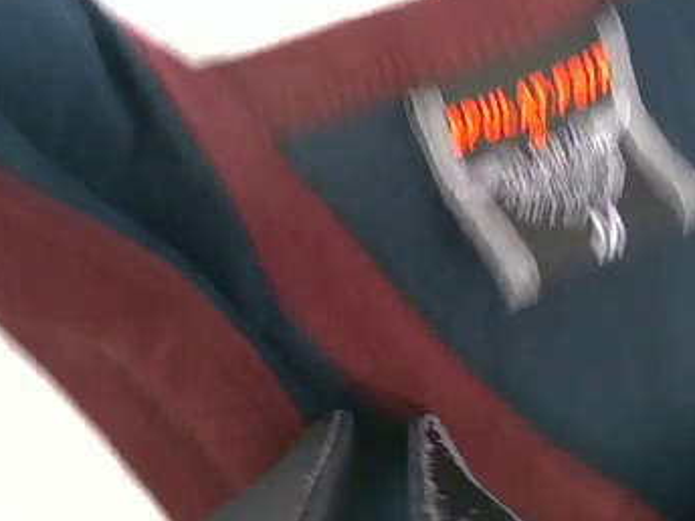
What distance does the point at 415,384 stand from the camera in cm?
14.6

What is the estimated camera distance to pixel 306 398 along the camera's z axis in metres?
0.144

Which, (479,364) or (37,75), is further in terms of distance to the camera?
(479,364)

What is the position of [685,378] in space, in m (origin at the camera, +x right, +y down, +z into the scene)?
(0.069, 0.024, 0.154)

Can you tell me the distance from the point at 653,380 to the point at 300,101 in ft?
0.289

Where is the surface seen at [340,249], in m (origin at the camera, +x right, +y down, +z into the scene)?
(-0.001, -0.002, 0.143)

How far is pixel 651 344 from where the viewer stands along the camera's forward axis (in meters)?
0.152

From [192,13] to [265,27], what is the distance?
0.012 metres

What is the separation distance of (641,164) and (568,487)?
2.60 inches

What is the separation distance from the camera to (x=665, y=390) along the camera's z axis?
0.505ft

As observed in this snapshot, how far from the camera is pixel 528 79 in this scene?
0.454ft

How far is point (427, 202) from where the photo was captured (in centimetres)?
14.3

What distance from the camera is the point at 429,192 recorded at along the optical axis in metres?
0.142

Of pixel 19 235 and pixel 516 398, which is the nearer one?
pixel 19 235

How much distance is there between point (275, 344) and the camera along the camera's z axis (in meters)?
0.143

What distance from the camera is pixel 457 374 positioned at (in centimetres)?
14.9

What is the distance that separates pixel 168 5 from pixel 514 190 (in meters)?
0.066

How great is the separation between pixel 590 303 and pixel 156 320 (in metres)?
0.080

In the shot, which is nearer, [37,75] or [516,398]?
[37,75]

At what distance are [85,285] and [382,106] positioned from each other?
0.058 metres

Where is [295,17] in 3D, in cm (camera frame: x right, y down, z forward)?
(-0.8, -4.1, 13.5)
